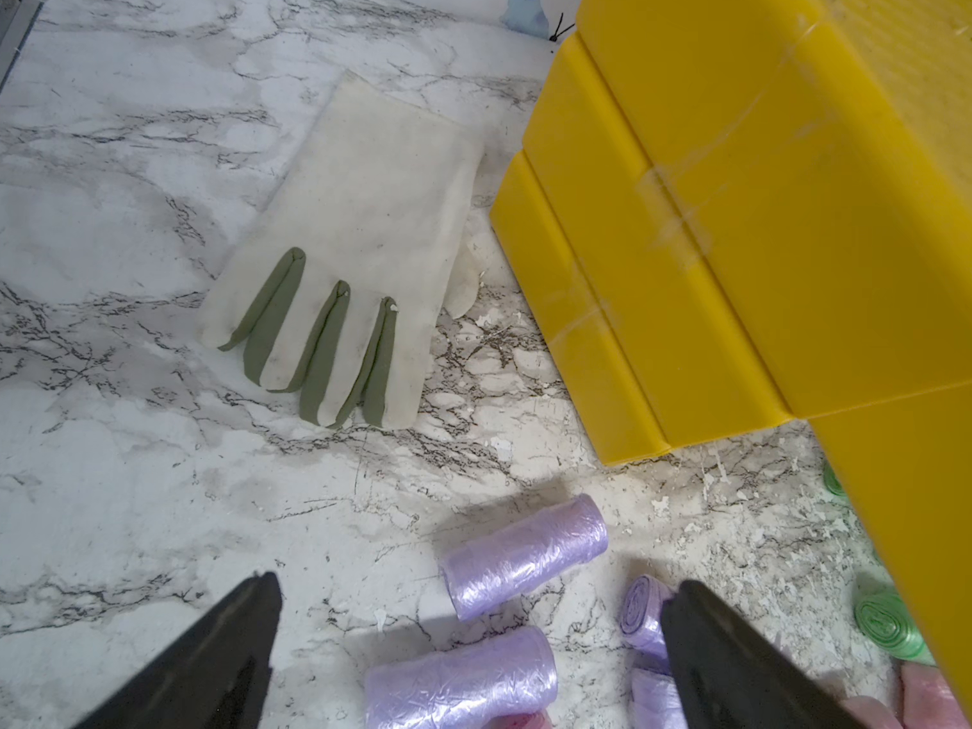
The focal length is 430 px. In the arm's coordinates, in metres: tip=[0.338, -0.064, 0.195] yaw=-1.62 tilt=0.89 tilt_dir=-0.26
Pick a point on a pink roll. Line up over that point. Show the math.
Pink roll: at (930, 703)
Going straight down, the gripper lands at: (393, 562)
Offset right in the picture ~ 0.349 m
Offset up in the picture ~ -0.081 m
Picture right, in the arm's axes = (cos(yaw), sin(yaw)) = (cos(-1.62), sin(-1.62)) = (-0.049, -0.999)
Picture up, in the arm's axes = (-sin(yaw), cos(yaw)) = (0.999, -0.049)
Move = offset right * picture right + offset up * picture up = 0.349 * (-0.049, -0.999) + (-0.081) * (0.999, -0.049) = (-0.098, -0.345) m
Target = tip + move = (0.338, -0.064) + (-0.098, -0.345) = (0.240, -0.409) m
Distance to move = sqrt((-0.098)**2 + (-0.345)**2) = 0.359 m
Lined up to begin with (within 0.02 m)? 0.359 >= 0.02, so no
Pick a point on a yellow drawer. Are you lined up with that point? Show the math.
Yellow drawer: at (707, 385)
Going straight down, the gripper lands at: (393, 562)
Offset right in the picture ~ 0.128 m
Offset up in the picture ~ 0.073 m
Picture right, in the arm's axes = (cos(yaw), sin(yaw)) = (cos(-1.62), sin(-1.62)) = (-0.049, -0.999)
Picture up, in the arm's axes = (-sin(yaw), cos(yaw)) = (0.999, -0.049)
Move = offset right * picture right + offset up * picture up = 0.128 * (-0.049, -0.999) + 0.073 * (0.999, -0.049) = (0.067, -0.131) m
Target = tip + move = (0.338, -0.064) + (0.067, -0.131) = (0.405, -0.195) m
Distance to move = sqrt(0.067**2 + (-0.131)**2) = 0.147 m
Lined up (within 0.02 m)? 0.147 >= 0.02, so no
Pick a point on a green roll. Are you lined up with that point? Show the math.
Green roll: at (882, 618)
Going straight down, the gripper lands at: (393, 562)
Offset right in the picture ~ 0.329 m
Offset up in the picture ~ -0.035 m
Picture right, in the arm's axes = (cos(yaw), sin(yaw)) = (cos(-1.62), sin(-1.62)) = (-0.049, -0.999)
Picture up, in the arm's axes = (-sin(yaw), cos(yaw)) = (0.999, -0.049)
Move = offset right * picture right + offset up * picture up = 0.329 * (-0.049, -0.999) + (-0.035) * (0.999, -0.049) = (-0.051, -0.327) m
Target = tip + move = (0.338, -0.064) + (-0.051, -0.327) = (0.287, -0.391) m
Distance to move = sqrt((-0.051)**2 + (-0.327)**2) = 0.331 m
Lined up (within 0.02 m)? 0.331 >= 0.02, so no
